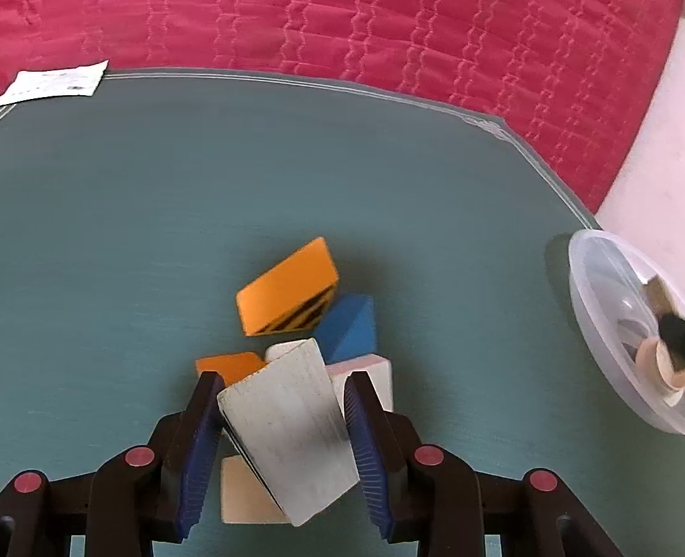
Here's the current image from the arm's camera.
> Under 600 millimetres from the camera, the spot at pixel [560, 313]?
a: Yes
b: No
a
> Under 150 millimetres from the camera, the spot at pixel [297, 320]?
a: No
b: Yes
a
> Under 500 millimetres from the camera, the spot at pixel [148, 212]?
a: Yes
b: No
a
